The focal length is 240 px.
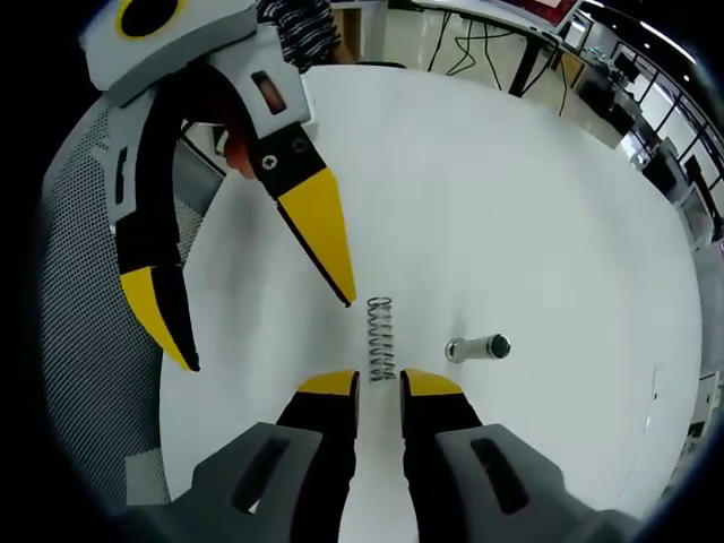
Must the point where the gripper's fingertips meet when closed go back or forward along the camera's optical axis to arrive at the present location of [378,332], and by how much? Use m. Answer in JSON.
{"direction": "forward", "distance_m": 0.021}

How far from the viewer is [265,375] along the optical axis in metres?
0.13

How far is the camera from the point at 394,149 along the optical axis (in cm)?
20.6

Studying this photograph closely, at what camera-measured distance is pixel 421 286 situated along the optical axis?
0.16 meters

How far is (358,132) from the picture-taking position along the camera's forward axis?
0.705ft

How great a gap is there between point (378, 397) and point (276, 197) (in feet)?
0.40

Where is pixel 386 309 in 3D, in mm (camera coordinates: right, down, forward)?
(9, 27, 152)

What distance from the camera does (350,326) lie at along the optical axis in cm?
14.8

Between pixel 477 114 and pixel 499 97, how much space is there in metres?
0.10

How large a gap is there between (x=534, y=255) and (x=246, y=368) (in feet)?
0.78

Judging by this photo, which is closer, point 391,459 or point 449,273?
point 391,459

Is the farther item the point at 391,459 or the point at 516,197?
the point at 516,197

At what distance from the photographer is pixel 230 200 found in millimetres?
183

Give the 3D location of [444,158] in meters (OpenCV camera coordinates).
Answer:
(0.068, -0.103, 0.204)

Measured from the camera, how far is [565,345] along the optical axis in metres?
0.14

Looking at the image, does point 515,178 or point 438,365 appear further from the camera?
point 515,178

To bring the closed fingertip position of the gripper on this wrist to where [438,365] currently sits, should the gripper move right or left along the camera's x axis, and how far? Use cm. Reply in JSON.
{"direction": "right", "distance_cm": 3.8}

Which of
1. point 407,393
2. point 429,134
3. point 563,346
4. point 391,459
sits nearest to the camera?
point 407,393

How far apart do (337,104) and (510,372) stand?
31.8 cm

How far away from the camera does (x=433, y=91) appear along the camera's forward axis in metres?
0.26

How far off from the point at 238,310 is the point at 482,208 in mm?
207

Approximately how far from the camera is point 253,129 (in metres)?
0.07

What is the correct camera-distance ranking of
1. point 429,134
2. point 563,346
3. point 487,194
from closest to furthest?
point 563,346 → point 487,194 → point 429,134

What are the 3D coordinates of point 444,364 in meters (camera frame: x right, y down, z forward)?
(0.046, 0.062, 0.139)

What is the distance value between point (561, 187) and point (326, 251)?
0.28 metres

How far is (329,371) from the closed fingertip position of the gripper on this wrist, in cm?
3.2

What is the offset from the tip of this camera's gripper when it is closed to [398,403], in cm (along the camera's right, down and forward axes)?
(1.3, 2.1, 0.4)
